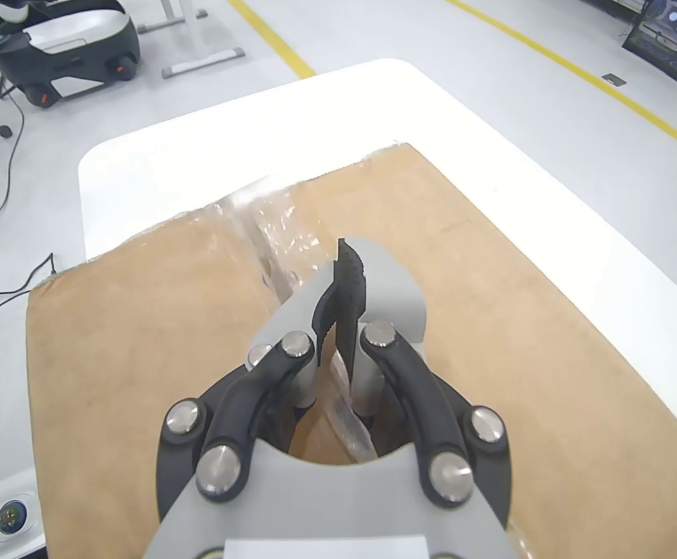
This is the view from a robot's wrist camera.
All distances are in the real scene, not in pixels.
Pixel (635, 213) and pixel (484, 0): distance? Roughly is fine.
2.08 meters.

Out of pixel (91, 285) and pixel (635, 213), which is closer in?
Pixel (91, 285).

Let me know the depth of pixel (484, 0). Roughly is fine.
2.10 meters.

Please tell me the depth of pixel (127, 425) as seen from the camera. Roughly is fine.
0.12 meters.

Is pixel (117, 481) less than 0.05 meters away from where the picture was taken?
No.

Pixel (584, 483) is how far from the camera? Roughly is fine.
0.11 meters.

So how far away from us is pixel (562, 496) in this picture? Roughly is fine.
0.11 meters.

